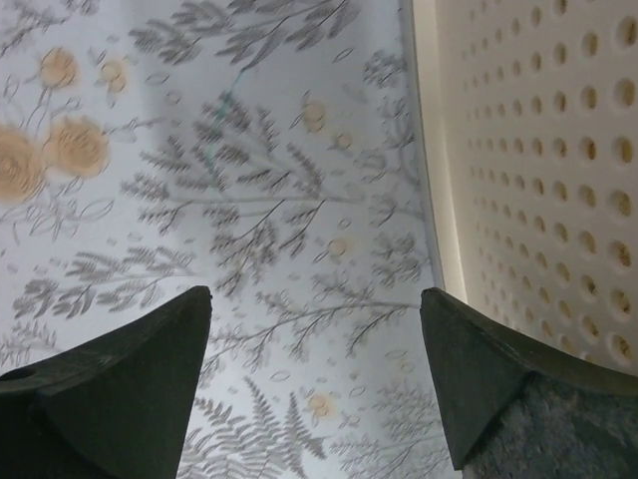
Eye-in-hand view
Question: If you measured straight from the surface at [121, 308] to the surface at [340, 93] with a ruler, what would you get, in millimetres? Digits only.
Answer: 165

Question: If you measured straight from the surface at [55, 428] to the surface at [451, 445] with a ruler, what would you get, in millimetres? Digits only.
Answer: 97

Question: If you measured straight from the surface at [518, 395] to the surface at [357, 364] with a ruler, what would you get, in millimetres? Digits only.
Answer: 172

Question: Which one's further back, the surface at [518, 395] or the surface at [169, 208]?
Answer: surface at [169, 208]

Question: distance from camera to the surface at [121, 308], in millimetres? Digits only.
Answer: 237

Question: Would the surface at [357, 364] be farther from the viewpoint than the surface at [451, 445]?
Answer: Yes

